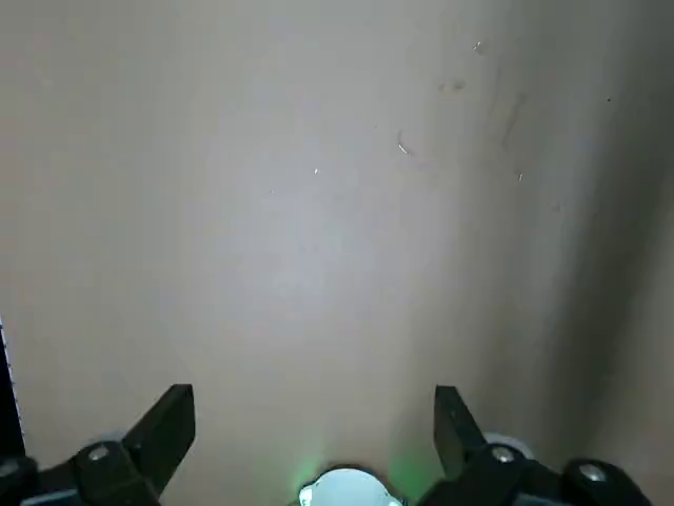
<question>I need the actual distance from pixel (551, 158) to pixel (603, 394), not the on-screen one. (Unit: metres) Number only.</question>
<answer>0.381</answer>
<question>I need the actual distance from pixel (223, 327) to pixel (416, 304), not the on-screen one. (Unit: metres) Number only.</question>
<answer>0.322</answer>
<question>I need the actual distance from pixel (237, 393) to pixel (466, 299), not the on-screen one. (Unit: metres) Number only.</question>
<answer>0.425</answer>
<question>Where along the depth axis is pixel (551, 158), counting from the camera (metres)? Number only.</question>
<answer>0.550</answer>
